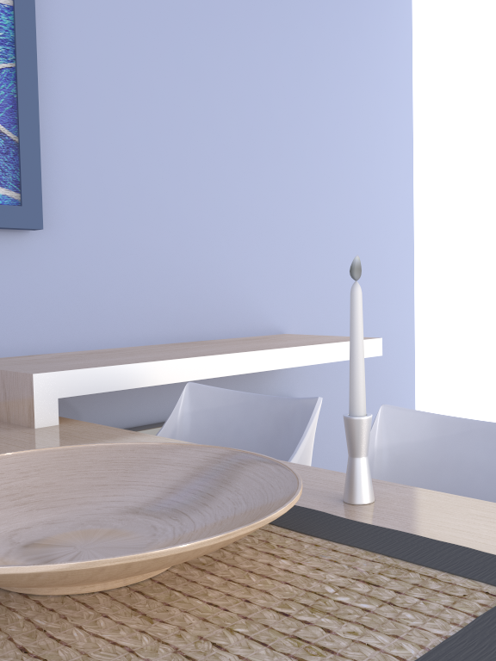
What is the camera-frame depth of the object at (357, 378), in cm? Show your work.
Opposite edges: (357, 256), (355, 504)
True span parallel to the image plane ≈ 35.1 cm
Span in pixels = √((357 − 355)² + (504 − 256)²) = 248 px
Focal length ≈ 760 px
Distance from the camera = focal length × true span ÷ span in pixels = 760 × 35.1 ÷ 248 = 107.6 cm
